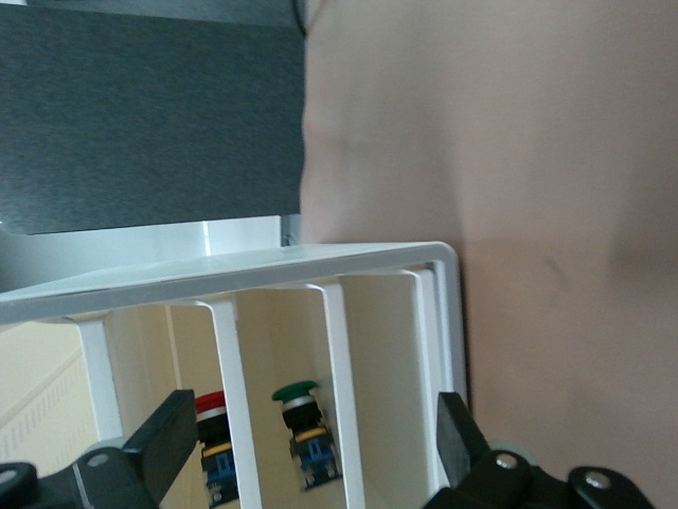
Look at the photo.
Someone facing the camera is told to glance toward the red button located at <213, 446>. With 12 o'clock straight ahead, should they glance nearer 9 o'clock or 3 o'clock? 3 o'clock
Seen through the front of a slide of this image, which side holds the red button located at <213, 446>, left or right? left
